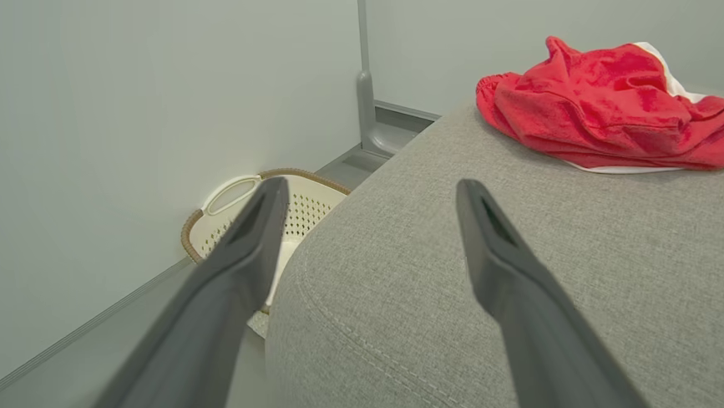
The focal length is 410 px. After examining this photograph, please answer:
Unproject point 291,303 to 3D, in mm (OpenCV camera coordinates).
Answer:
(-50, 70, 297)

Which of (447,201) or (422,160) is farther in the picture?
(422,160)

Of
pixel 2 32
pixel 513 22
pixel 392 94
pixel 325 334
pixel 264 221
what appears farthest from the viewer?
pixel 392 94

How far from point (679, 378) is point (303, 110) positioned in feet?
2.173

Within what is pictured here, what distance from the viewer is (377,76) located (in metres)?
1.067

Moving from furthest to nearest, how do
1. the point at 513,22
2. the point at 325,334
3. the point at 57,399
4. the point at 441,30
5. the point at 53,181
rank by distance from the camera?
the point at 441,30
the point at 513,22
the point at 57,399
the point at 53,181
the point at 325,334

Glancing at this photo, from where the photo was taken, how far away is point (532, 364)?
0.221 feet

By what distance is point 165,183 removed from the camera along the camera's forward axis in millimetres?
593

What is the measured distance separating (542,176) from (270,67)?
0.487 m

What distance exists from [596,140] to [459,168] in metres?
0.107

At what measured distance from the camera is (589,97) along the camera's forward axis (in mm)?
324

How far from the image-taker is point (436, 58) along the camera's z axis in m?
0.944

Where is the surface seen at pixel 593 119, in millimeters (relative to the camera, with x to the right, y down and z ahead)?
(180, -65, 310)

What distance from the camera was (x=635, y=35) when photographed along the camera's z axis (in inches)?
27.36

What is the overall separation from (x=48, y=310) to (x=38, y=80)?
0.302m

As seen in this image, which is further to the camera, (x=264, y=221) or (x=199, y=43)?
(x=199, y=43)

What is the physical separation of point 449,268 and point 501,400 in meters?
0.081

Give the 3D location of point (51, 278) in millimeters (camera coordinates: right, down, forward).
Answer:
(-400, 97, 522)

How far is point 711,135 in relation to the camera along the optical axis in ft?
1.006

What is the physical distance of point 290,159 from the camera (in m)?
0.771

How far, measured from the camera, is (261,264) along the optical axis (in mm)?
84

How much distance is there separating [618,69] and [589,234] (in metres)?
0.214
